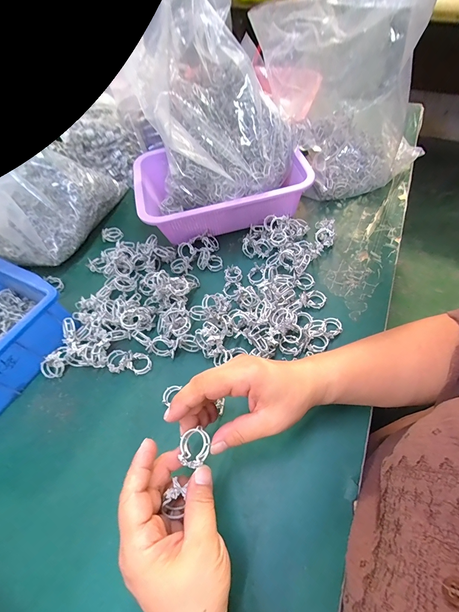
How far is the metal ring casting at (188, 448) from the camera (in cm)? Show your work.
Edges: (194, 428), (194, 470)
Actual size ≈ 3.4 cm
Size in pixels = 470 - 428 = 42 px
Focal length ≈ 280 px
Depth = focal length * actual size / size in pixels = 280 * 3.4 / 42 = 22.7 cm
